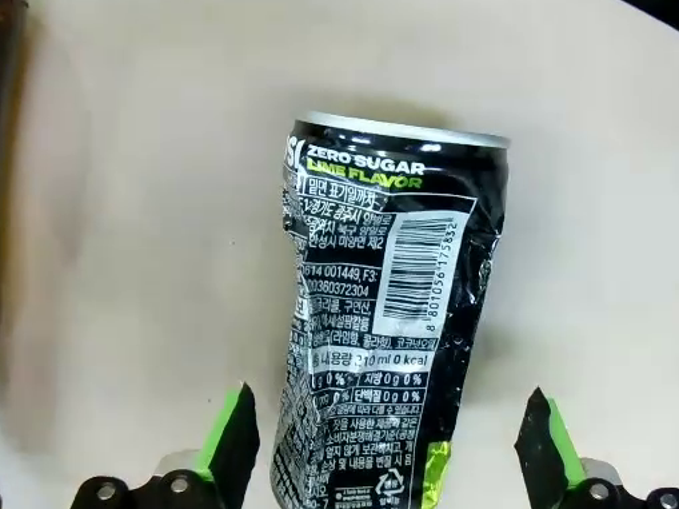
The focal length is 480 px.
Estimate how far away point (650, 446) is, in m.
0.185
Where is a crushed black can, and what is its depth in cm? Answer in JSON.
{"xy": [379, 322], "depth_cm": 10.5}
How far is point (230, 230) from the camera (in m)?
0.142
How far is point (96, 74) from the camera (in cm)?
12.2
